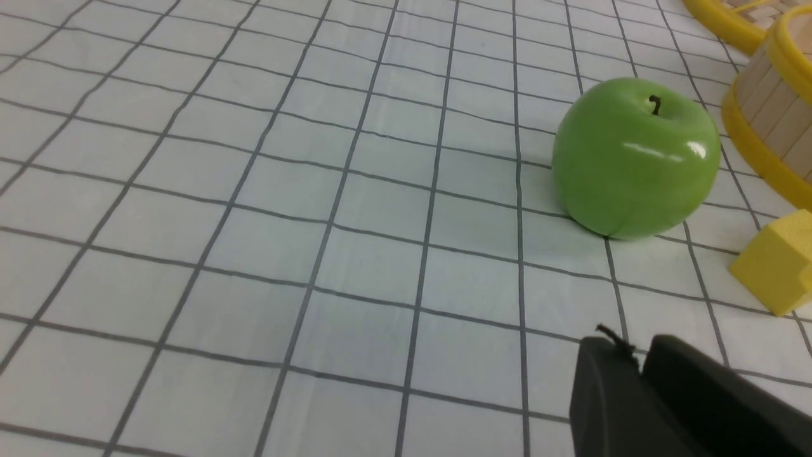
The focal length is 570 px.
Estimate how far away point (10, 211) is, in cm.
24.6
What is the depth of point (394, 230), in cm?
27.9
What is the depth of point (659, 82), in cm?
43.6
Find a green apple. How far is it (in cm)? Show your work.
Position in the image: (635, 150)
Opposite edges: (560, 124), (705, 197)
Size in pixels = √((705 − 560)² + (197 − 124)²) = 162 px
True size ≈ 7.6 cm
Distance from the camera = focal length × true size ÷ size in pixels = 570 × 7.6 ÷ 162 = 26.7 cm
